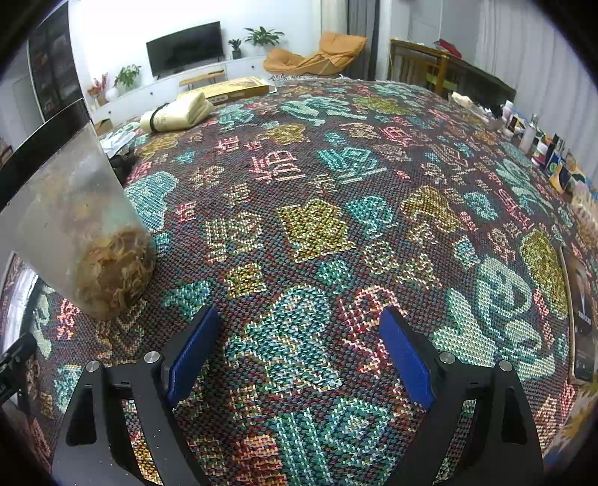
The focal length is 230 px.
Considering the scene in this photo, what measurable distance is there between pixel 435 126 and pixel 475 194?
0.179 m

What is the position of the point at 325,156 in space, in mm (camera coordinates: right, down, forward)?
(29, -86, 206)

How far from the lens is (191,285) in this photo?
0.416 feet

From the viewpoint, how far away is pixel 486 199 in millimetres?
177

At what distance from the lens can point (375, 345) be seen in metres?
0.104

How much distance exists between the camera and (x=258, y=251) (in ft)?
0.463

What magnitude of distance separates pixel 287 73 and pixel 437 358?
76.16 inches

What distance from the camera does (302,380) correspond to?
0.095 meters

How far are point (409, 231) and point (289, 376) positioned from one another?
4.71 inches

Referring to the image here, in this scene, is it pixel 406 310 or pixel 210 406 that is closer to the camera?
pixel 210 406

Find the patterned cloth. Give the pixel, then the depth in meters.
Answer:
[336, 194], 0.172 meters

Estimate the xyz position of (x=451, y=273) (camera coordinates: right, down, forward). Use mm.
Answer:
(101, 17, 124)

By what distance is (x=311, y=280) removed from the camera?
0.129m

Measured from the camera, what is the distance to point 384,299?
0.119 metres

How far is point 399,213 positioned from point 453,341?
0.097 metres

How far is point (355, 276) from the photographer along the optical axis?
0.423 ft

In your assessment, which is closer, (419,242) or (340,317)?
(340,317)

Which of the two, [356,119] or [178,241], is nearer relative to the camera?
[178,241]
